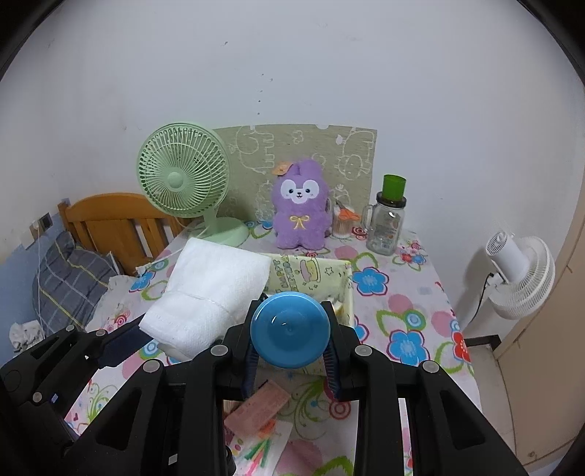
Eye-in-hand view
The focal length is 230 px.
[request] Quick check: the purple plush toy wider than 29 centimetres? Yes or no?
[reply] No.
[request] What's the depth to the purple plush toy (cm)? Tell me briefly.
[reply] Roughly 52.1 centimetres.
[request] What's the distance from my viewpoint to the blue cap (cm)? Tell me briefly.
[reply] It's 7.4 centimetres away.
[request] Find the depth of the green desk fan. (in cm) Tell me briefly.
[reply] The depth is 37.6 centimetres.
